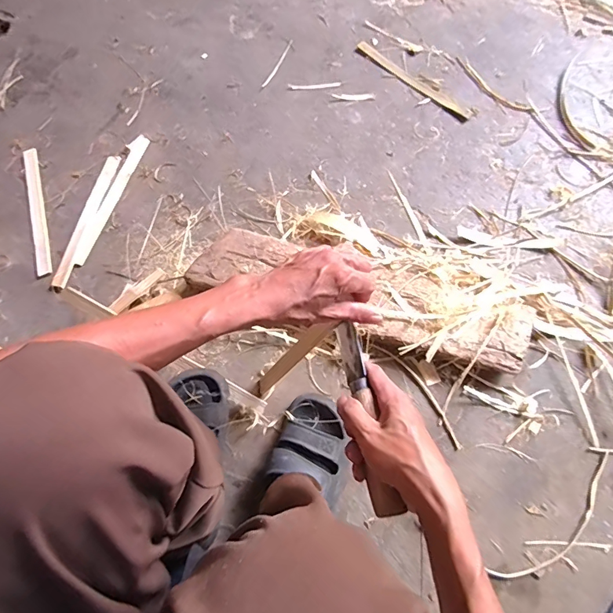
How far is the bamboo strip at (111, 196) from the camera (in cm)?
82.2
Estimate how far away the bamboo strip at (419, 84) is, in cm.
89.3
